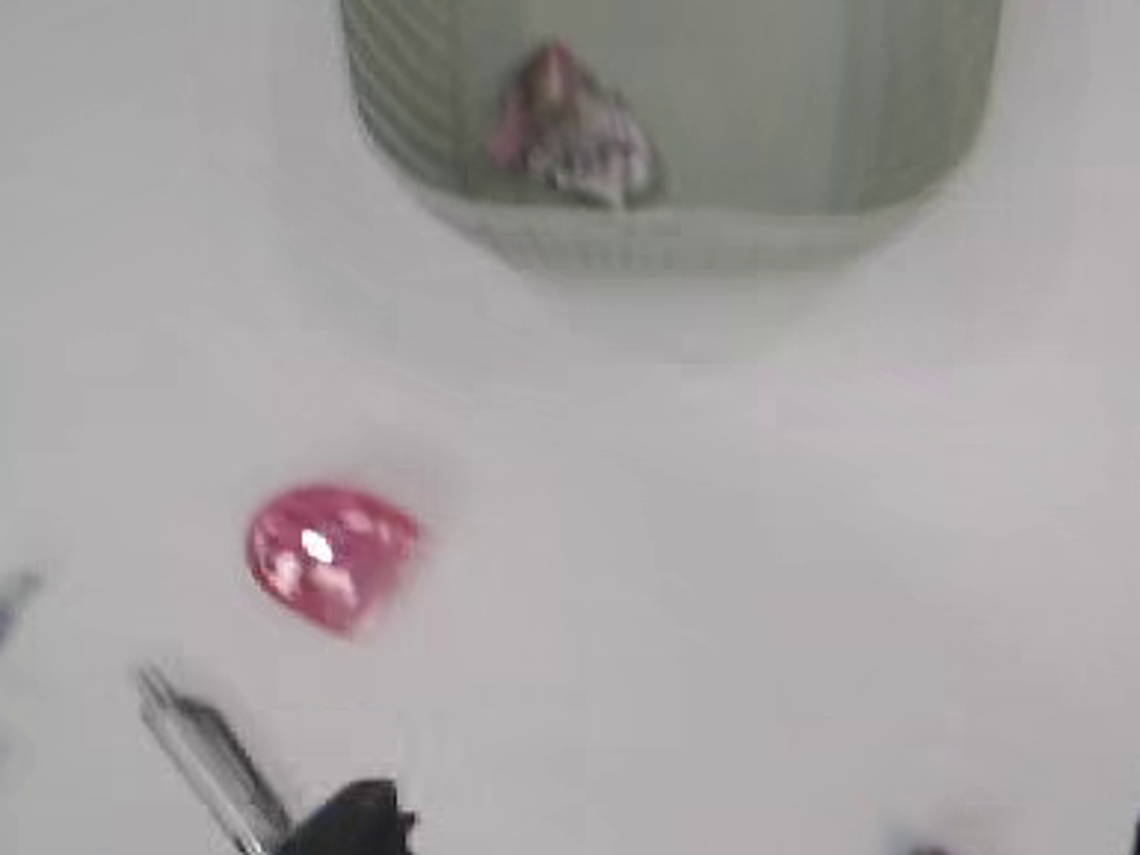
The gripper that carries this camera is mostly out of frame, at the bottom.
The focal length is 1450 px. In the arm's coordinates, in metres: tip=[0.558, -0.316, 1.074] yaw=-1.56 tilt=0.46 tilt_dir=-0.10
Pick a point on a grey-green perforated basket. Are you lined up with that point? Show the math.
Grey-green perforated basket: at (451, 36)
Going straight down, the gripper lands at: (693, 635)
Gap right in the picture ≈ -0.066 m
Gap up in the picture ≈ 0.170 m
Picture right, in the arm's axes = (cos(yaw), sin(yaw)) = (cos(-1.56), sin(-1.56)) = (0.011, -1.000)
Picture up, in the arm's axes = (-sin(yaw), cos(yaw)) = (1.000, 0.011)
Move = gap right * picture right + gap up * picture up = -0.066 * (0.011, -1.000) + 0.170 * (1.000, 0.011) = (0.169, 0.068) m
Goal = tip + move = (0.558, -0.316) + (0.169, 0.068) = (0.727, -0.248) m
Distance to move = sqrt(0.169^2 + 0.068^2) = 0.182 m
Lined up (within 0.02 m)? 0.182 >= 0.02, so no
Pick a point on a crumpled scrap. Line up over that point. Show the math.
Crumpled scrap: at (575, 125)
Going straight down, the gripper lands at: (693, 635)
Gap right in the picture ≈ -0.031 m
Gap up in the picture ≈ 0.144 m
Picture right, in the arm's axes = (cos(yaw), sin(yaw)) = (cos(-1.56), sin(-1.56)) = (0.011, -1.000)
Picture up, in the arm's axes = (-sin(yaw), cos(yaw)) = (1.000, 0.011)
Move = gap right * picture right + gap up * picture up = -0.031 * (0.011, -1.000) + 0.144 * (1.000, 0.011) = (0.144, 0.033) m
Goal = tip + move = (0.558, -0.316) + (0.144, 0.033) = (0.702, -0.283) m
Distance to move = sqrt(0.144^2 + 0.033^2) = 0.148 m
Lined up before the move (within 0.02 m)? 0.148 >= 0.02, so no
